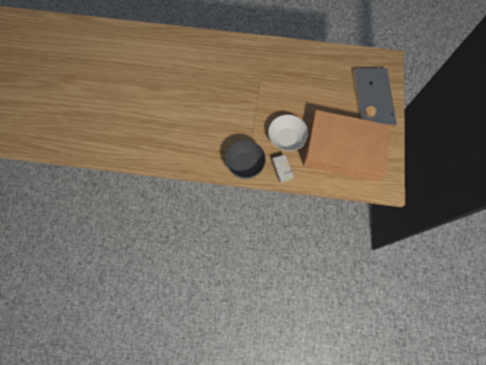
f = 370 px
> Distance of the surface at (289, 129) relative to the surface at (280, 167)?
13.6 centimeters.
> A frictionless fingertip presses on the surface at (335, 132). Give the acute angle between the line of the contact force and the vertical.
0°.
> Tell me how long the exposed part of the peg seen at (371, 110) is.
1.0 centimeters.
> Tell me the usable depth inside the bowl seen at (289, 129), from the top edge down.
3.1 centimeters.
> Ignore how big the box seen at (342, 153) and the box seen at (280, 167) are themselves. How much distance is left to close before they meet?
4.5 centimeters.
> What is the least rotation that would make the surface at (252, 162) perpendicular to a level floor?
89°.
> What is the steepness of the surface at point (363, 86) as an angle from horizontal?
0°.
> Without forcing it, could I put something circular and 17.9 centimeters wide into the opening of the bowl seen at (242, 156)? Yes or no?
No.
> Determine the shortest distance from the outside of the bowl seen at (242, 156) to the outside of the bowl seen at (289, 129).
3.7 centimeters.
